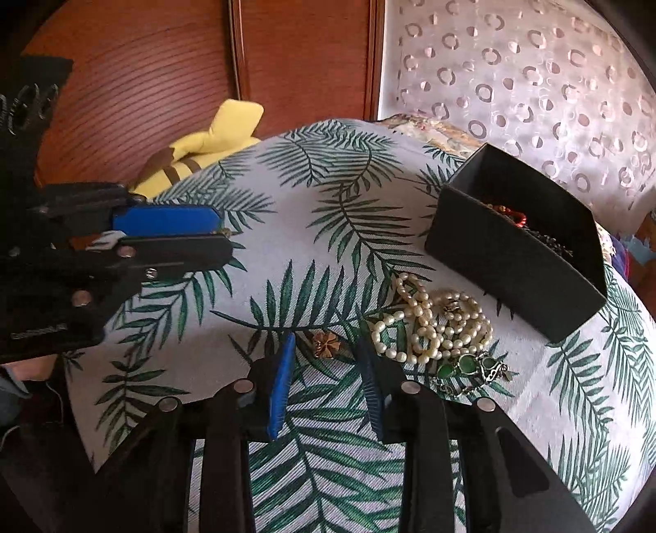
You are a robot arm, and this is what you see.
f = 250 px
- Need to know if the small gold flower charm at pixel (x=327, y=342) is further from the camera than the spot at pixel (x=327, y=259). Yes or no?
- No
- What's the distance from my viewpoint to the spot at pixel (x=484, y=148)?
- 17.3 centimeters
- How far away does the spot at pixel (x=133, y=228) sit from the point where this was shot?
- 9.9 centimeters
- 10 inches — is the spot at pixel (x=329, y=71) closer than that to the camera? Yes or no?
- No
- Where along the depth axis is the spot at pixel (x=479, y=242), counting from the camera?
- 12.9 centimeters
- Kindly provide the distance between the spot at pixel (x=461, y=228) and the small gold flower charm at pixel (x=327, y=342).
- 10.2 centimeters
